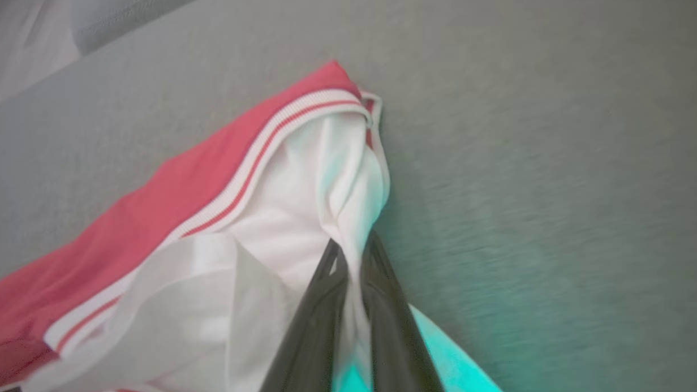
Say which is more distant from the camera: point x=553, y=157 or point x=386, y=44. -> Point x=386, y=44.
What's the distance between point x=588, y=51 and point x=184, y=109, in m? -> Roughly 0.217 m.
What's the depth of point x=95, y=136 in this frame, in m? -> Roughly 0.186 m.
